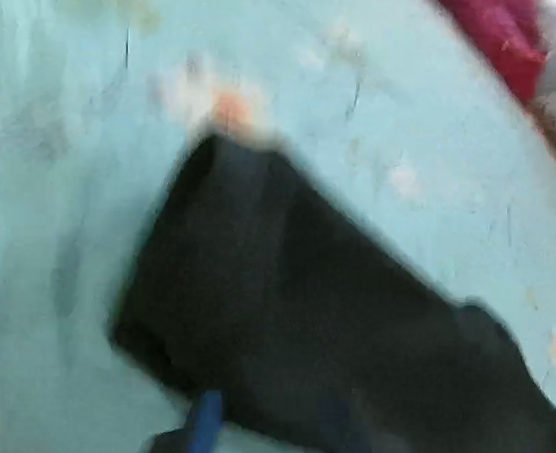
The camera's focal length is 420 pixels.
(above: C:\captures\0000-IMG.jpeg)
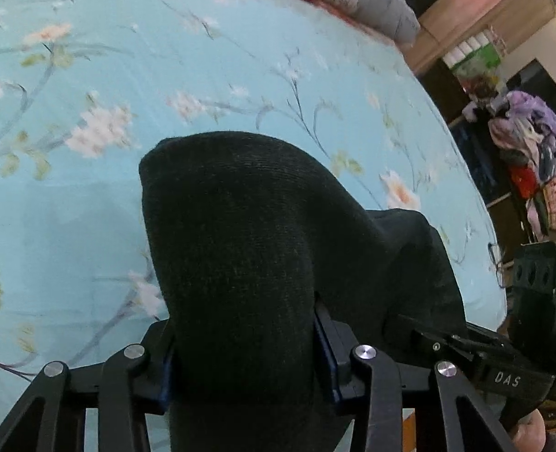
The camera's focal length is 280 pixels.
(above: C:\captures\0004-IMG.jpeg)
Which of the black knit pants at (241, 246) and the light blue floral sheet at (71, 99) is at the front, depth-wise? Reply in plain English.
Should be the black knit pants.
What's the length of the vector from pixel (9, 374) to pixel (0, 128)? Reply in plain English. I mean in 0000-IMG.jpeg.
Estimated: 11.1 cm.
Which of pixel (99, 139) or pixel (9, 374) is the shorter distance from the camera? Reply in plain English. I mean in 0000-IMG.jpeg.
Pixel (9, 374) is the nearer one.
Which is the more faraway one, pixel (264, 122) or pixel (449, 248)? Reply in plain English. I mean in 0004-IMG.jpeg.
That's pixel (449, 248).
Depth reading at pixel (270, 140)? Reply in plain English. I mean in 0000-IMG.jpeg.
It's about 27.7 cm away.
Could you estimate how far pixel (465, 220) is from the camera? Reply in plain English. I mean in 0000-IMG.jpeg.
I'd say 43.4 cm.
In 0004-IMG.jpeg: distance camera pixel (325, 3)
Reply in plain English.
Close to 80.8 cm.
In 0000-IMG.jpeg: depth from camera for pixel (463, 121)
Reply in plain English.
57.4 cm from the camera.
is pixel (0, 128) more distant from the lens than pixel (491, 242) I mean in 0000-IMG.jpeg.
No.
